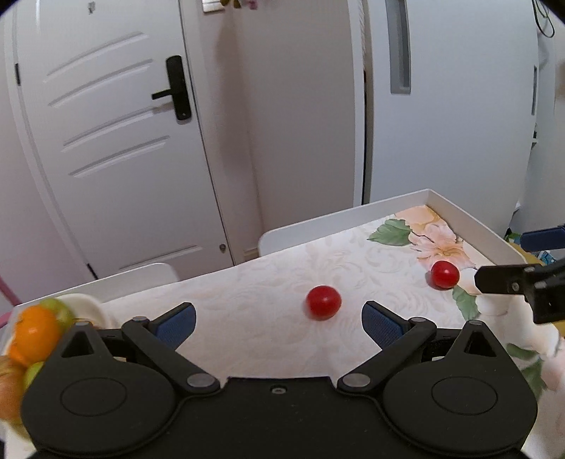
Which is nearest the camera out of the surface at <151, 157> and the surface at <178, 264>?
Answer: the surface at <151, 157>
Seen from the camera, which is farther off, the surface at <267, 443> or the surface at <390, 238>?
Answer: the surface at <390, 238>
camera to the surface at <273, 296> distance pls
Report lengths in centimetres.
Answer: 27.3 cm
